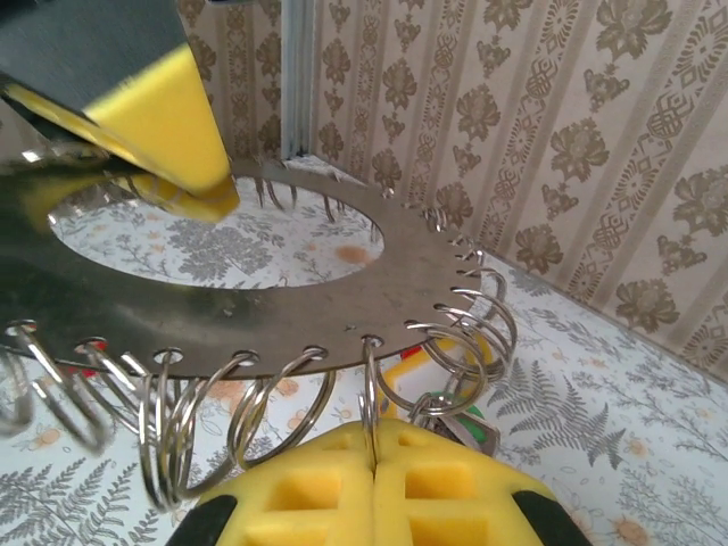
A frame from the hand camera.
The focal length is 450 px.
Estimate depth: pixel <454, 510>.
Answer: approx. 2.3 inches
Pixel <579, 275> is less than 10 inches from camera, true? (Y/N)
Answer: N
Between pixel <454, 510> and pixel <386, 50>, what's the distance?
Answer: approx. 27.6 inches
Has pixel <386, 50> got more than 38 inches of space between it and the camera? (Y/N)
Answer: N
